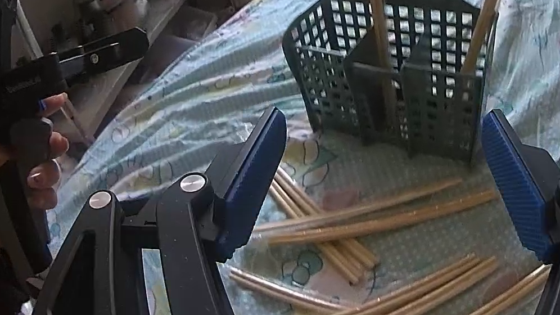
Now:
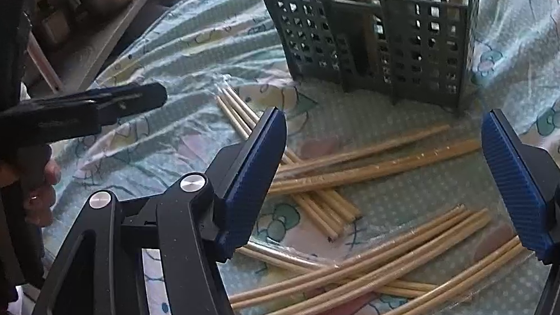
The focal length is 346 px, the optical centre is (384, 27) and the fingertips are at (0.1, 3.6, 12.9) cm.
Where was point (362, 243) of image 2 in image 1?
[381, 288]
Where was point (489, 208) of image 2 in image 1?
[496, 256]
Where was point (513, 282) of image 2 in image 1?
out of view
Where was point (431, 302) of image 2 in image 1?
out of view
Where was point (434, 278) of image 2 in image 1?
out of view
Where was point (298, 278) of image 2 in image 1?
out of view
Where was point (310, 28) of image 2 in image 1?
[330, 87]
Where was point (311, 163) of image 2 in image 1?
[333, 215]
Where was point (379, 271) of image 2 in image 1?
[397, 312]
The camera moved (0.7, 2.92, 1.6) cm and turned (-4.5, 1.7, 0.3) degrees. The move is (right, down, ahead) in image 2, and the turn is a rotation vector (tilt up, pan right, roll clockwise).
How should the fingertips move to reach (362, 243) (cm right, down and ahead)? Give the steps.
Same point in image 1: (381, 288)
Lens distortion: too large to triangulate
Estimated depth: about 19.7 cm
Right of the camera: about -1.4 cm
Down from the camera: about 14.3 cm
From the fingertips = (right, down, depth) - fingertips = (-1.4, 14.3, 19.7) - (0.1, 3.6, 12.9) = (-1.5, 10.7, 6.8) cm
Is that point where the fingertips would close? no
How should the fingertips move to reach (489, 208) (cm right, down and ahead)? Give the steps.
Same point in image 1: (496, 256)
Lens distortion: too large to triangulate
Estimated depth: about 20.7 cm
Right of the camera: about 7.2 cm
Down from the camera: about 12.4 cm
From the fingertips = (right, down, depth) - fingertips = (7.2, 12.4, 20.7) - (0.1, 3.6, 12.9) = (7.1, 8.8, 7.8) cm
Is that point where the fingertips would close? no
